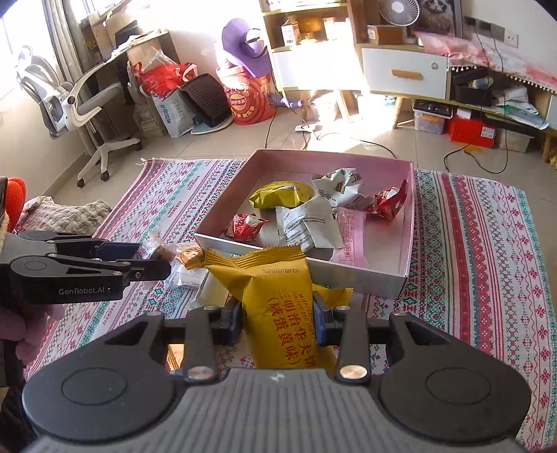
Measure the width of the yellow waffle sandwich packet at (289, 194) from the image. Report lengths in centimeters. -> About 3.5 cm, judging by the image.
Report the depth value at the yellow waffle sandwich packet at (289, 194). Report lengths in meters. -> It's about 0.341 m away.
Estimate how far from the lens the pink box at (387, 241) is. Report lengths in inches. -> Close to 11.9 in.
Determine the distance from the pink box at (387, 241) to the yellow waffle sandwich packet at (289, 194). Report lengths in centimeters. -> Roughly 14.2 cm.
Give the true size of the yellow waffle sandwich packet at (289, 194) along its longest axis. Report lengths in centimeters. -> Around 8.6 cm long.
